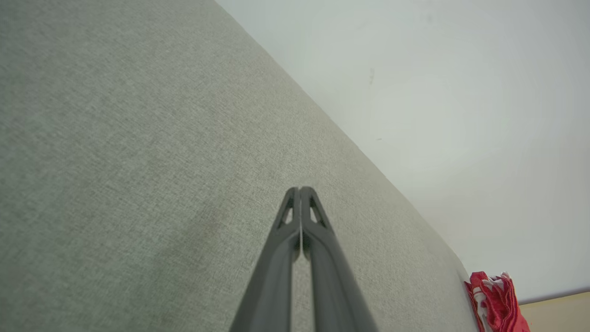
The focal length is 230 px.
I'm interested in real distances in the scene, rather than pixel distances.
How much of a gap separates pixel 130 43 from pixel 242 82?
102mm

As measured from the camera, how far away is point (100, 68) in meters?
0.142

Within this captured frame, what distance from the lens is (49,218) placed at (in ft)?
0.298

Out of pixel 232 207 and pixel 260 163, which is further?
pixel 260 163

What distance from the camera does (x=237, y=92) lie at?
0.225m

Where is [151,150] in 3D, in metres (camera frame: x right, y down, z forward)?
(-0.086, -0.005, 0.137)

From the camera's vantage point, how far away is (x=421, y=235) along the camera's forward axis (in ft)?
1.292

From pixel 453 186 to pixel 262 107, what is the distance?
2.375 ft

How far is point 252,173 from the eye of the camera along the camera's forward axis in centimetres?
18.2

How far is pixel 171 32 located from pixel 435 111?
0.600 meters

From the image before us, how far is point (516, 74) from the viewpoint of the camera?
48.8 centimetres

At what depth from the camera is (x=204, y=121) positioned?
0.177 meters

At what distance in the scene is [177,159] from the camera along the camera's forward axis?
145 millimetres

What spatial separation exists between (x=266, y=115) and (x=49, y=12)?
17.3 centimetres

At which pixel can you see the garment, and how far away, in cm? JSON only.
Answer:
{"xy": [495, 299], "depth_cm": 40.0}

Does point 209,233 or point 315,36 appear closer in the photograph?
point 209,233

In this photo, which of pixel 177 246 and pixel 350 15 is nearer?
pixel 177 246

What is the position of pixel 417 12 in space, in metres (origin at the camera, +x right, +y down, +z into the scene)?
(0.256, -0.302, 0.456)
